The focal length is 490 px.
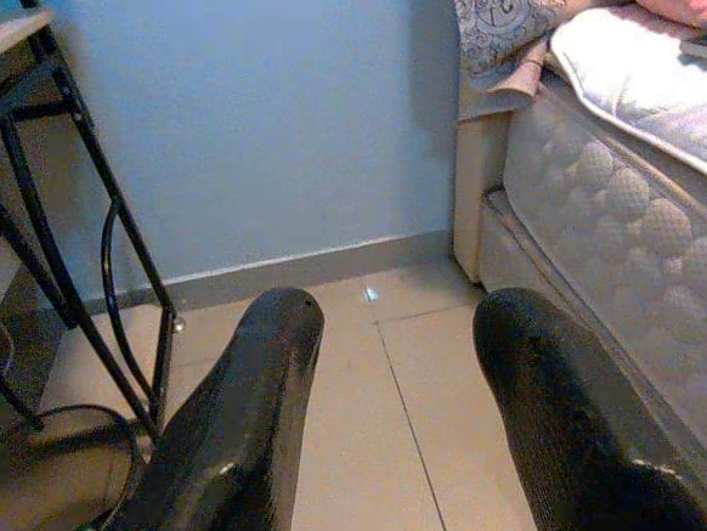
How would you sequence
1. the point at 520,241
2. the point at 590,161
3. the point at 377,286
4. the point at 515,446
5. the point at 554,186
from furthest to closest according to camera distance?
1. the point at 377,286
2. the point at 520,241
3. the point at 554,186
4. the point at 590,161
5. the point at 515,446

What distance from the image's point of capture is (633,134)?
21.82 inches

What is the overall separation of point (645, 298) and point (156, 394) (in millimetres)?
783

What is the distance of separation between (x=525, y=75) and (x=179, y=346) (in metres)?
0.865

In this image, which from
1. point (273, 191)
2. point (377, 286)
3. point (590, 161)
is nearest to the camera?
point (590, 161)

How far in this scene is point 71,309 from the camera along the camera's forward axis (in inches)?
25.00

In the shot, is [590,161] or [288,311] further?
[590,161]

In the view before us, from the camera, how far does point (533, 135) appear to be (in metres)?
0.749

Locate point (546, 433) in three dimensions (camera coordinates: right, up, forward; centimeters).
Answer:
(2.8, -2.5, 7.2)

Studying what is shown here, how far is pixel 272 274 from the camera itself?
3.786 feet

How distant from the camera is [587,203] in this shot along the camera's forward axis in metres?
0.644

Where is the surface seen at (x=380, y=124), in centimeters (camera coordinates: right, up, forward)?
(5.4, 27.7, 96.9)

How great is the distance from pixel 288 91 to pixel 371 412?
0.609 metres

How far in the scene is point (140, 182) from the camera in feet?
3.137

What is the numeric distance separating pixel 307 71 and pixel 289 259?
0.423m

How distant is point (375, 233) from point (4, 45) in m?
0.749

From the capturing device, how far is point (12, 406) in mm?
892

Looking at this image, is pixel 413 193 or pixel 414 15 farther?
pixel 413 193

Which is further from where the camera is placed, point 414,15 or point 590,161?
point 414,15

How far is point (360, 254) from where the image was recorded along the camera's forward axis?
3.813 ft

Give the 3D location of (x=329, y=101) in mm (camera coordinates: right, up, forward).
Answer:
(-44, 308, 925)

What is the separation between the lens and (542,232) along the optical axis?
772mm
